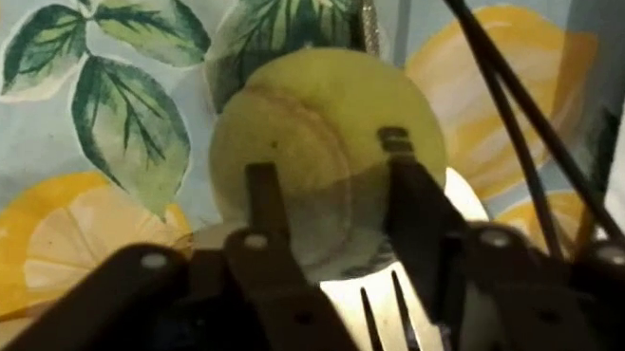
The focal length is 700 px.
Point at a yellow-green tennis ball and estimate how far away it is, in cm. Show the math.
Position in the image: (315, 119)
Opposite edges: (238, 92), (387, 199)
Apparent size = √((387 − 238)² + (199 − 92)²) = 183 px
True size ≈ 4.7 cm
Distance = focal length × true size / apparent size = 700 × 4.7 / 183 = 18.0 cm
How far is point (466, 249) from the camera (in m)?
0.125
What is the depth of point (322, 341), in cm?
9.2
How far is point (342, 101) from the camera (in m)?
0.171
